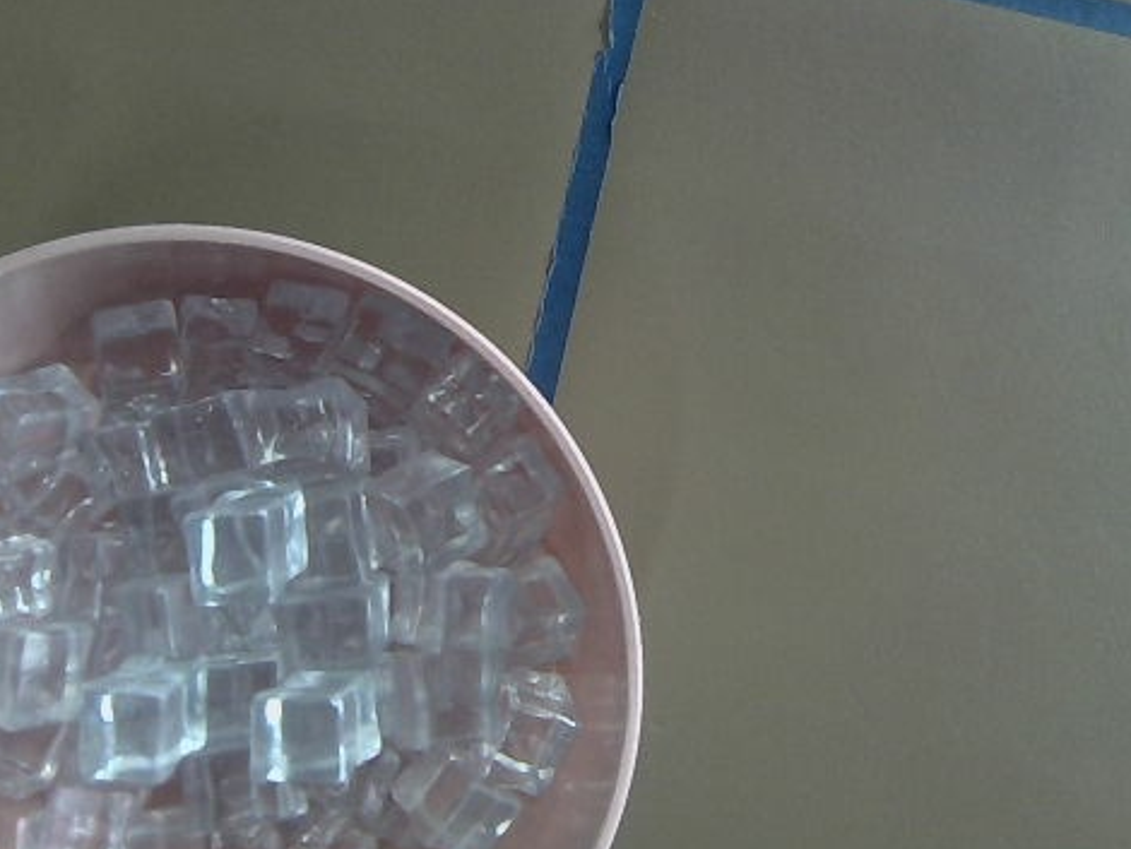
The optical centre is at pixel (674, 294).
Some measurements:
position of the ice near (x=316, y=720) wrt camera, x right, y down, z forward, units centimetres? [-9.2, 11.0, 28.7]
